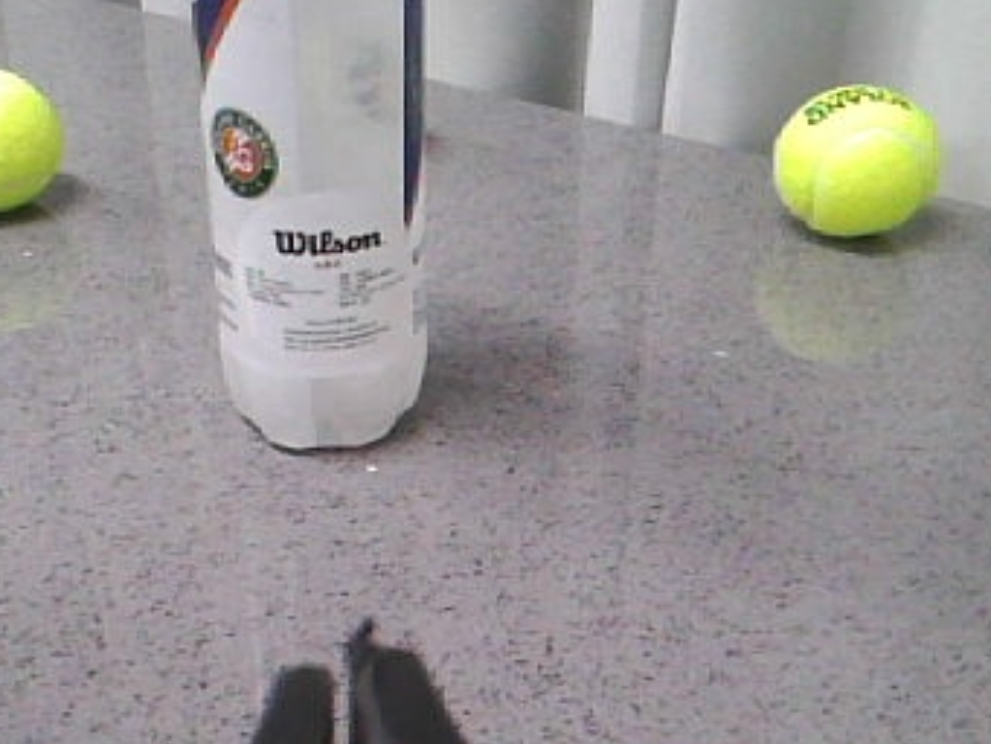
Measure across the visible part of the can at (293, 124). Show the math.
Real size ~ 7.2 cm
Edges: (201, 132), (424, 115)
Size in pixels = sqrt((424 - 201)**2 + (132 - 115)**2) = 224 px
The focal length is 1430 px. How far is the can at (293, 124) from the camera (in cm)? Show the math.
Depth = focal length * real size / size in pixels = 1430 * 7.2 / 224 = 46.0 cm
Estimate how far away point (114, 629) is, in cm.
43.4
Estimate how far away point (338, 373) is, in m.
0.49
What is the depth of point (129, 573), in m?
0.46
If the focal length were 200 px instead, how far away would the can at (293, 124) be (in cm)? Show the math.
Depth = focal length * real size / size in pixels = 200 * 7.2 / 224 = 6.4 cm
